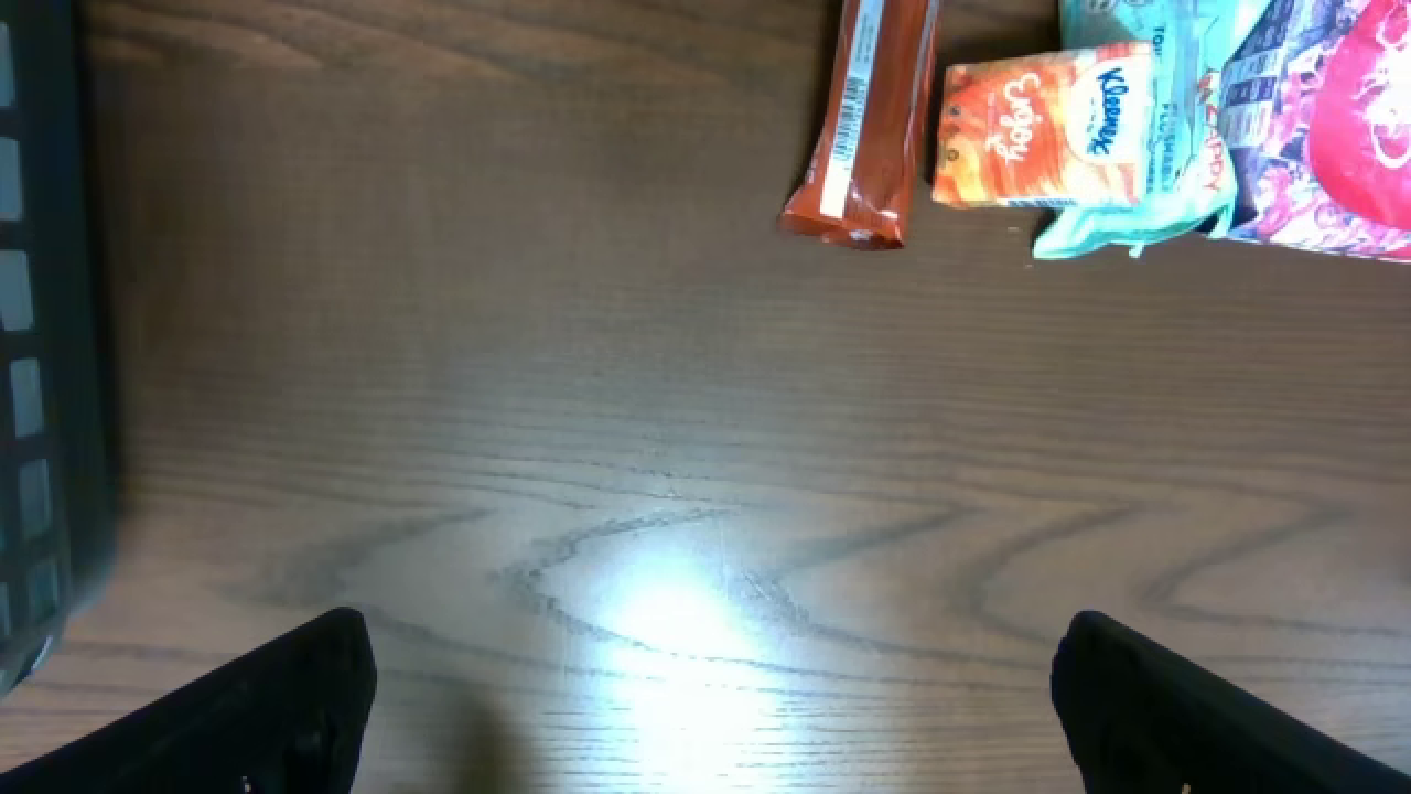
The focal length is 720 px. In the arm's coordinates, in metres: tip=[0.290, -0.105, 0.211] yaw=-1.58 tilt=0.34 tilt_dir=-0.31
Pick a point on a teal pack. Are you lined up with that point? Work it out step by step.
Teal pack: at (1187, 190)
Spot straight below the gripper: (657, 406)
Error right in the image ≈ 0.197 m
Error up in the image ≈ 0.090 m
Image right, in the arm's axes = (cos(yaw), sin(yaw)) = (cos(-1.58), sin(-1.58)) = (-0.009, -1.000)
Image up, in the arm's axes = (-sin(yaw), cos(yaw)) = (1.000, -0.009)
Move = error right × image right + error up × image up = 0.197 × (-0.009, -1.000) + 0.090 × (1.000, -0.009) = (0.088, -0.198) m
Target = tip + move = (0.290, -0.105) + (0.088, -0.198) = (0.378, -0.303) m
Length of the move = √(0.088² + (-0.198)²) = 0.217 m
Lined up (within 0.02 m)? 0.217 ≥ 0.02, so no
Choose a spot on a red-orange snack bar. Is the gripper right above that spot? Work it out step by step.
Red-orange snack bar: at (849, 206)
Spot straight below the gripper: (657, 406)
Error right in the image ≈ 0.075 m
Error up in the image ≈ 0.084 m
Image right, in the arm's axes = (cos(yaw), sin(yaw)) = (cos(-1.58), sin(-1.58)) = (-0.009, -1.000)
Image up, in the arm's axes = (-sin(yaw), cos(yaw)) = (1.000, -0.009)
Move = error right × image right + error up × image up = 0.075 × (-0.009, -1.000) + 0.084 × (1.000, -0.009) = (0.083, -0.076) m
Target = tip + move = (0.290, -0.105) + (0.083, -0.076) = (0.373, -0.181) m
Length of the move = √(0.083² + (-0.076)²) = 0.113 m
Lined up (within 0.02 m)? 0.113 ≥ 0.02, so no
